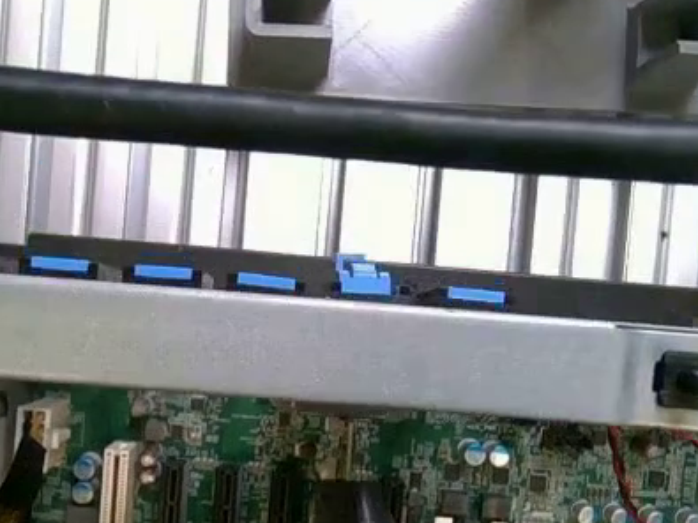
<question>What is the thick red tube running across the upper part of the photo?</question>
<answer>The thick tube is black, not red.</answer>
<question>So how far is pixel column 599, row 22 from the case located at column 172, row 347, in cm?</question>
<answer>About 25.1 centimeters.</answer>
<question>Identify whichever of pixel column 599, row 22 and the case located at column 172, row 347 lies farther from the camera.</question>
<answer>Pixel column 599, row 22.</answer>
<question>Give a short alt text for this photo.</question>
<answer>Inside of a computer with a metal bar</answer>
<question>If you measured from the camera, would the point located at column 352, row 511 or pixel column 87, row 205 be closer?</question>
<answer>The point located at column 352, row 511.</answer>
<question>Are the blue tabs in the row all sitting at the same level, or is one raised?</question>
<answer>One of the blue tabs is raised above the others.</answer>
